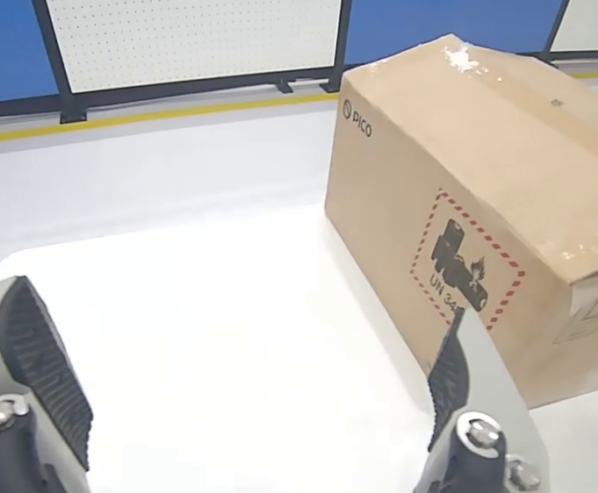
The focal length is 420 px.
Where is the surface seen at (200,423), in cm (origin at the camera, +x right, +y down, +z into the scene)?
(-7.6, 14.0, 31.3)

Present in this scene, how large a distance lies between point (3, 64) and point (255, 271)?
7.167 feet

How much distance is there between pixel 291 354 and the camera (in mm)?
372

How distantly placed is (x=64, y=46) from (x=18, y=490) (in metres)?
2.42

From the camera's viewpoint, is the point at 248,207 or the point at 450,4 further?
the point at 450,4

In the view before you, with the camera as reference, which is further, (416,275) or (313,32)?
(313,32)

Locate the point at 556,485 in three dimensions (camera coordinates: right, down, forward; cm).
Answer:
(18.6, 17.3, 30.1)

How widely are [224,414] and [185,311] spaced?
118 mm

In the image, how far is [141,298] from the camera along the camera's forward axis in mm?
408

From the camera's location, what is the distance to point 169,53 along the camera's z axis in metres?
2.17

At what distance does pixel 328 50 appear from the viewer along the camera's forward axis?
2.45 meters

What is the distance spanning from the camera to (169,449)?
29.4cm

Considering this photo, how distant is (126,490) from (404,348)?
0.856ft

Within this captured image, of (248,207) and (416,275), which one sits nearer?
(416,275)

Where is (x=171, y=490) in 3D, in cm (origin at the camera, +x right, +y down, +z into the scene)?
(-8.9, 17.3, 27.1)

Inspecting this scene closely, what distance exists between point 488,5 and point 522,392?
287.4 centimetres

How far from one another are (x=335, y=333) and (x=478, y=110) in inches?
8.63

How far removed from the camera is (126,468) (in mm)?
278

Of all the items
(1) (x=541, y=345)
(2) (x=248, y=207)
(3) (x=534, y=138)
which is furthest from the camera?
(2) (x=248, y=207)

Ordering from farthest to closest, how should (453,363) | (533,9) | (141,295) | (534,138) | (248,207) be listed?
(533,9) → (248,207) → (141,295) → (534,138) → (453,363)

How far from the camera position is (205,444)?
0.985ft

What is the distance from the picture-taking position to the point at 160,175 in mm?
1794

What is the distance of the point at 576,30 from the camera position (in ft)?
9.53
